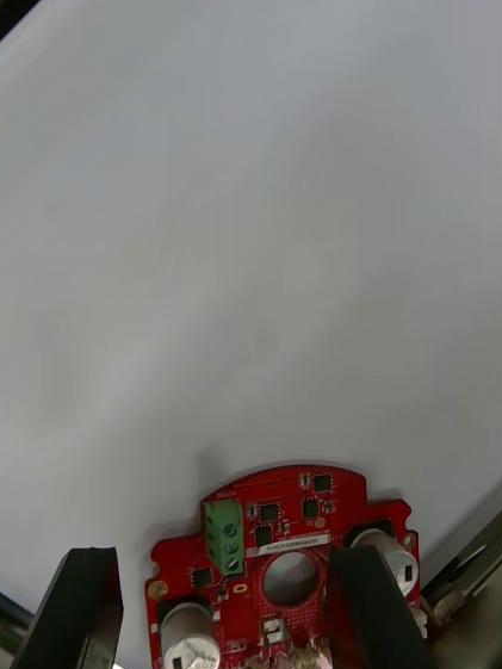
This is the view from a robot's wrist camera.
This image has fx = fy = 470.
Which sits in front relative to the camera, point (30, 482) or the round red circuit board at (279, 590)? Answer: Point (30, 482).
